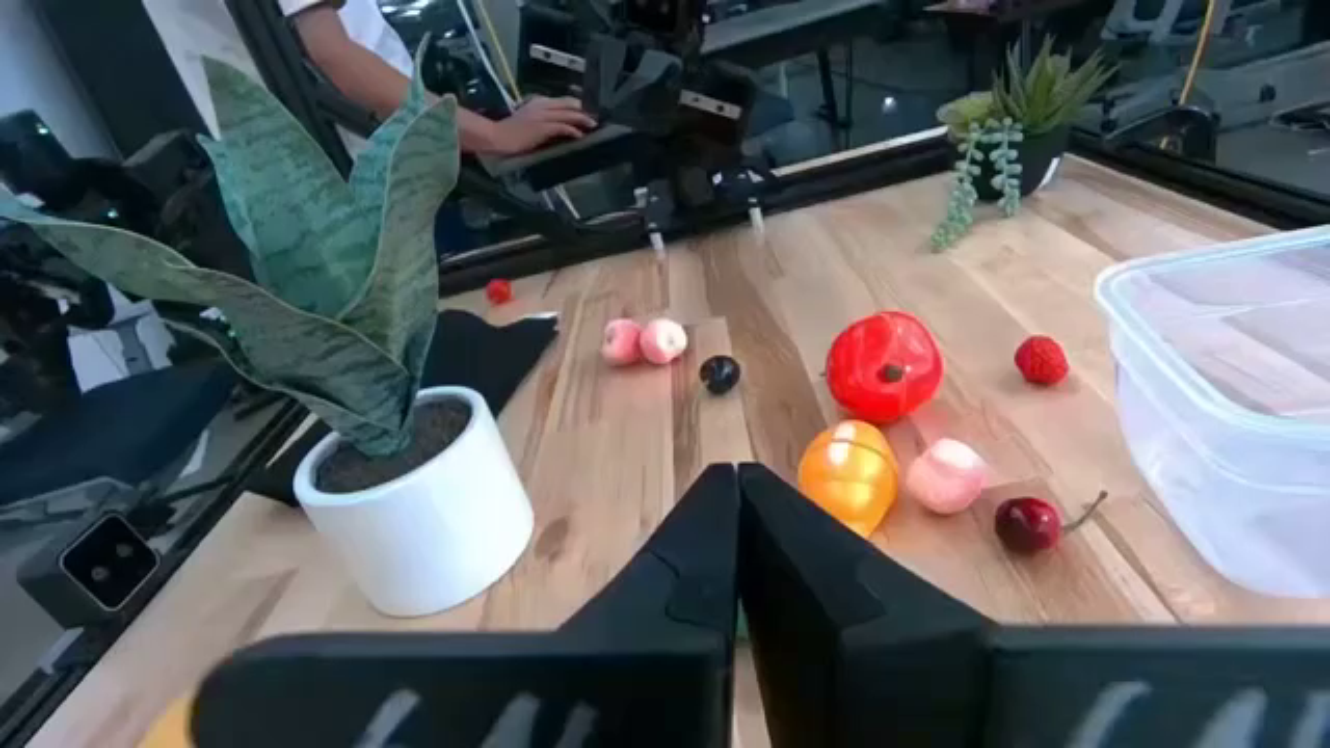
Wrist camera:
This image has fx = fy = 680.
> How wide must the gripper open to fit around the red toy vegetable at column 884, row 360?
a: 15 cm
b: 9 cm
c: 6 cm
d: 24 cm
c: 6 cm
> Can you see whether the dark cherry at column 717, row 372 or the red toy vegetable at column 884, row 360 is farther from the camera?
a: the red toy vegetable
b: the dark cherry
b: the dark cherry
